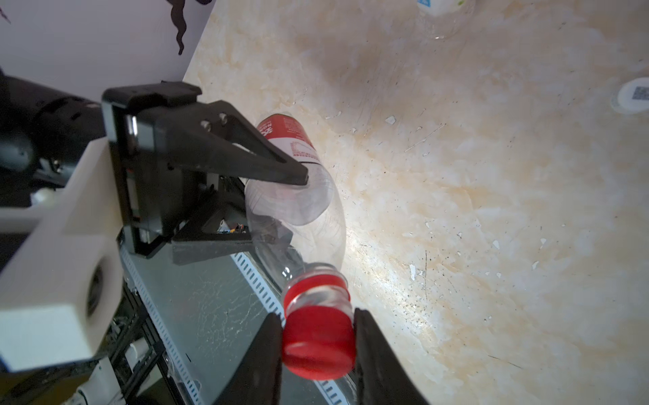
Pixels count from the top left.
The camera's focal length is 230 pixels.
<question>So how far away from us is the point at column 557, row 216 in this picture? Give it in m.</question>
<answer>0.251 metres</answer>
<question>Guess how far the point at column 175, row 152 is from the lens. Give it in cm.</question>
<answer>11.7 centimetres</answer>
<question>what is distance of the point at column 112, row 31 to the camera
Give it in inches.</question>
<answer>17.7 inches</answer>
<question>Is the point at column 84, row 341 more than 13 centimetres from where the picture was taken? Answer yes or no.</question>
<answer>no</answer>
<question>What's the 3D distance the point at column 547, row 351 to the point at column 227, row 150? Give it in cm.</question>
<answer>39.2 centimetres</answer>
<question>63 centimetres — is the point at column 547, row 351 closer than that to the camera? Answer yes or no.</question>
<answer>yes</answer>
